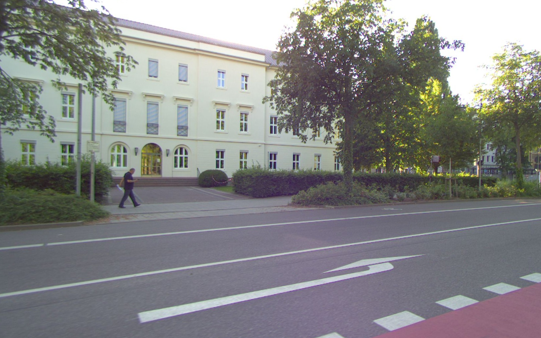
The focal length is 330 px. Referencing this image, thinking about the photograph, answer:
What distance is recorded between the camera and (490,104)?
933 inches

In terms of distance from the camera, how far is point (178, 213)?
12267mm

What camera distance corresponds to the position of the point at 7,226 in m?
9.19

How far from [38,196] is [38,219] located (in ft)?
3.01

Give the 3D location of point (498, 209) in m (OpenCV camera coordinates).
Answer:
(9.27, 1.60, 12.89)

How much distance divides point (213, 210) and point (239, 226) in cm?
430

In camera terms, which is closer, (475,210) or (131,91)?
(475,210)

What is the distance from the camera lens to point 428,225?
8.98 meters

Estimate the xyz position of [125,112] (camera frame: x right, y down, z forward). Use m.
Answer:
(-13.24, -4.95, 30.65)

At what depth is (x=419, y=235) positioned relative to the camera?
7531 mm

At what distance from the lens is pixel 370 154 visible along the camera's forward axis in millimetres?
31262

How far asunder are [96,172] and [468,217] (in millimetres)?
15697

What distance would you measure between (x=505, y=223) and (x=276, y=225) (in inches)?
266

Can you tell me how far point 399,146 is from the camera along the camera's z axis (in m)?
27.6

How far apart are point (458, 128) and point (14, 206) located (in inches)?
851

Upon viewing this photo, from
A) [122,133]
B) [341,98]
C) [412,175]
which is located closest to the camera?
[341,98]

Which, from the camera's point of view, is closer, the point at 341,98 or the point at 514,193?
the point at 341,98

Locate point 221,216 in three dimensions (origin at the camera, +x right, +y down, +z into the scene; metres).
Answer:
(-1.67, 1.57, 11.41)

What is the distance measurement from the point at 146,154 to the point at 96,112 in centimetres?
641

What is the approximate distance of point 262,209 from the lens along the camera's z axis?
13480 millimetres

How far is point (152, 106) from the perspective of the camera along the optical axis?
31.8m

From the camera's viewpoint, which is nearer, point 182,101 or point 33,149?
point 33,149

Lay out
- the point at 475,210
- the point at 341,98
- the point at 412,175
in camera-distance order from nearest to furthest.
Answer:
1. the point at 475,210
2. the point at 341,98
3. the point at 412,175
